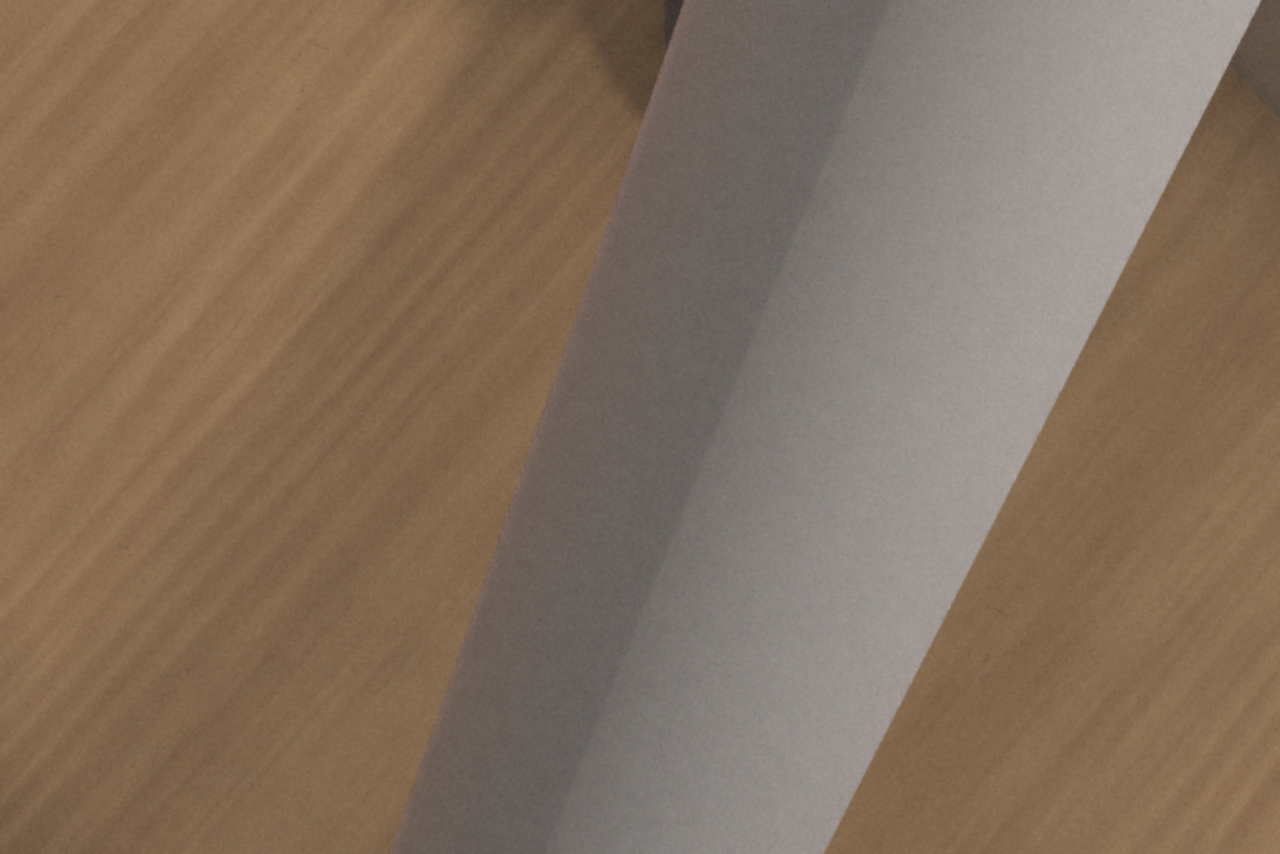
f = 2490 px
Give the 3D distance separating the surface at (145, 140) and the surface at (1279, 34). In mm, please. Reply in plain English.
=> The distance separating the surface at (145, 140) and the surface at (1279, 34) is roughly 275 mm.
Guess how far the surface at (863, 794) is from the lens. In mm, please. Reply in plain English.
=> From the viewpoint of this photo, the surface at (863, 794) is 587 mm away.
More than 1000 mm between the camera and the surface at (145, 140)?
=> Nope
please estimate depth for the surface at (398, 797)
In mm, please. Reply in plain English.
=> Along the camera's viewing axis, the surface at (398, 797) is 586 mm out.
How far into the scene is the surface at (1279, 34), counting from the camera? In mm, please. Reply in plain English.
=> From where the picture was taken, the surface at (1279, 34) is about 586 mm away.
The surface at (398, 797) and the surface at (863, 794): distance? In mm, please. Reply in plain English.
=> Straight-line distance, the surface at (398, 797) to the surface at (863, 794): 110 mm.
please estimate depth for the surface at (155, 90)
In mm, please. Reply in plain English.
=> The distance from the camera to the surface at (155, 90) is 616 mm.
